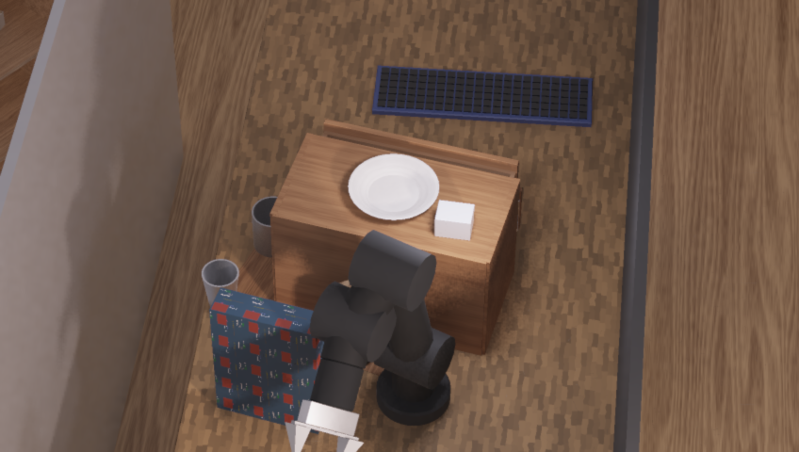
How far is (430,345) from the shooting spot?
398.8 centimetres

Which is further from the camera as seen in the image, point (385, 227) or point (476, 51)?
point (476, 51)

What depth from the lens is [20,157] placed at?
12.643 ft

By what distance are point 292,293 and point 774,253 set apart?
1.516m

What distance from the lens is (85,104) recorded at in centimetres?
434.2

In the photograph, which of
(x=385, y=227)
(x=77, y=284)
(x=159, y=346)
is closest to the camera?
(x=385, y=227)

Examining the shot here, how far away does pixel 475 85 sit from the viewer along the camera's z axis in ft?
15.300

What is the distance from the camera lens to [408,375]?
401.7 centimetres

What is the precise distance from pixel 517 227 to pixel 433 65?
1.601 ft

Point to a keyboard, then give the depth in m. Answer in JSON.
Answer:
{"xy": [483, 96], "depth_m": 4.645}

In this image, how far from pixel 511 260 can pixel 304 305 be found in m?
0.387

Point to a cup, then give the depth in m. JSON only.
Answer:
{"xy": [220, 277], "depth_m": 4.275}

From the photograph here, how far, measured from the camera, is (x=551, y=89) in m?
4.657

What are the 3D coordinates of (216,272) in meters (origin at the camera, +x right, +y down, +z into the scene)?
(-0.335, 0.085, 4.265)

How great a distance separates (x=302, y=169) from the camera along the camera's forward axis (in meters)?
4.176

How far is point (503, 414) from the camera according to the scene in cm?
412.0

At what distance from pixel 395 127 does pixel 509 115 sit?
22.7 centimetres

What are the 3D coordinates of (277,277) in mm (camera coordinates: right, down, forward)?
(-221, 93, 4218)

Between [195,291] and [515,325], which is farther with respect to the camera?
[195,291]
